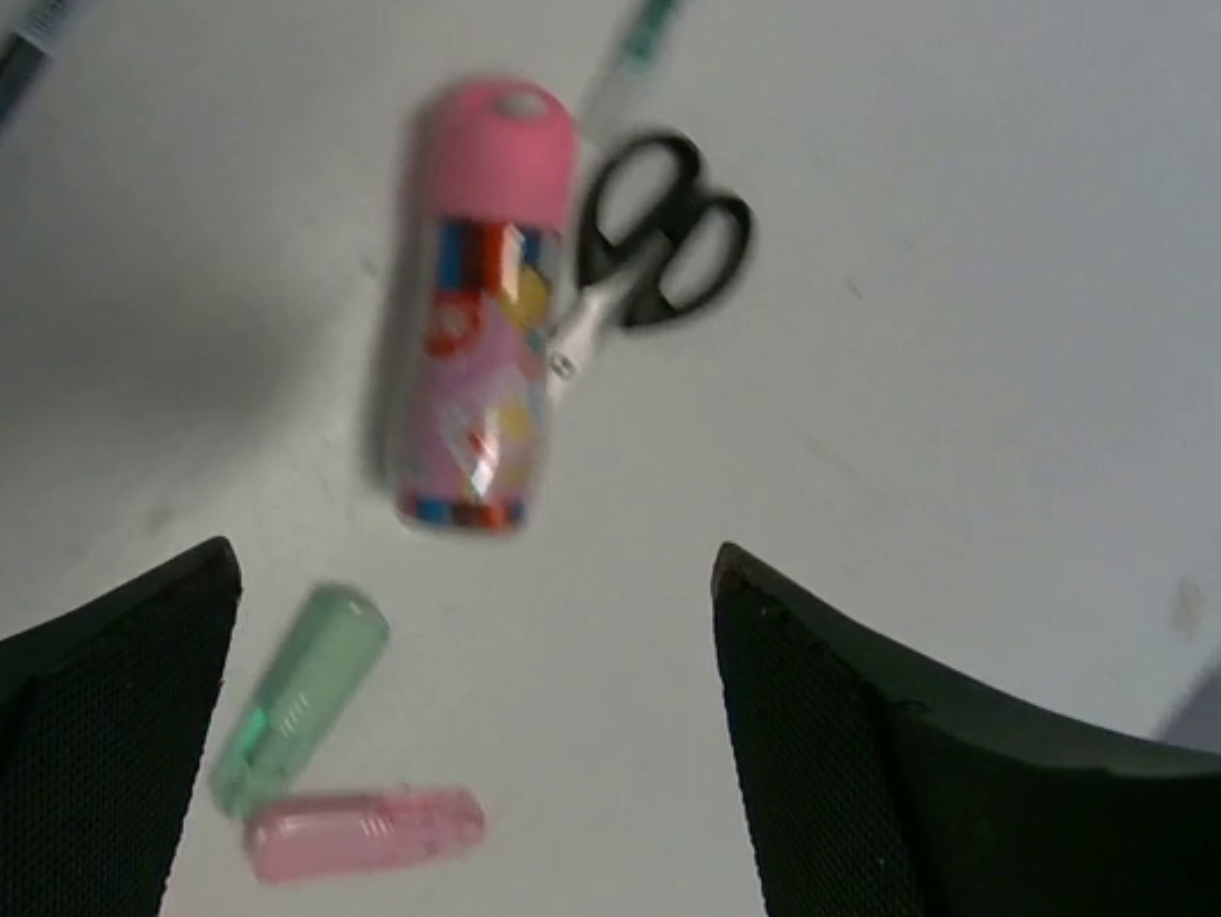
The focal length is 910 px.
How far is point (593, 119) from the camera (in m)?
0.30
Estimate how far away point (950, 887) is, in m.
0.07
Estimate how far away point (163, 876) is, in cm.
12.3
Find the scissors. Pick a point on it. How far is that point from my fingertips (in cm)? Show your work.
Where the fingertips would meet: pixel (470, 563), depth ≈ 14.9 cm
Scissors: pixel (625, 272), depth ≈ 31.5 cm
Forward = object depth - fingertip depth = 31.5 - 14.9 = 16.6 cm
Right of the fingertips ≈ 4.7 cm
Down from the fingertips ≈ -8.2 cm
Total distance = sqrt(forward^2 + right^2 + down^2) = sqrt(16.6^2 + 4.7^2 + (-8.2)^2) = 19.1 cm
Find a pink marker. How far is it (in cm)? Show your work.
Location: (351, 832)
Edges: (252, 844), (483, 817)
Apparent span = sqrt((483 - 252)^2 + (844 - 817)^2) = 233 px
Actual span ≈ 8.4 cm
Depth = focal length * actual span / apparent span = 910 * 8.4 / 233 = 32.8 cm
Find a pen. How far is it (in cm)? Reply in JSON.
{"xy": [639, 47], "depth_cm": 30.0}
